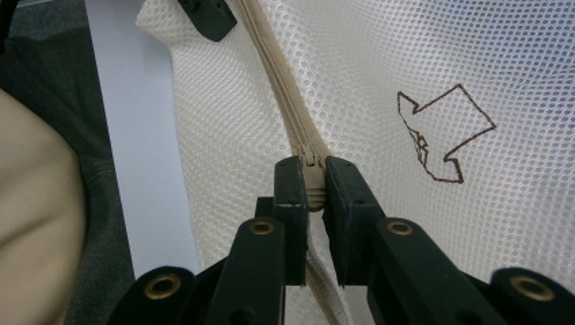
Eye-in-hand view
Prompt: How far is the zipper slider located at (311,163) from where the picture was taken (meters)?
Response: 0.100

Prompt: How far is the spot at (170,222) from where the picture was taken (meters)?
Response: 0.154

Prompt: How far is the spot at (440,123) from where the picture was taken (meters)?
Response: 0.174

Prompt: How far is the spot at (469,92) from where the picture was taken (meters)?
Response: 0.178

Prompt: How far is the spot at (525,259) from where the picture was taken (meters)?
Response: 0.150

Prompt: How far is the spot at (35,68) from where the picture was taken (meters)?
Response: 0.278

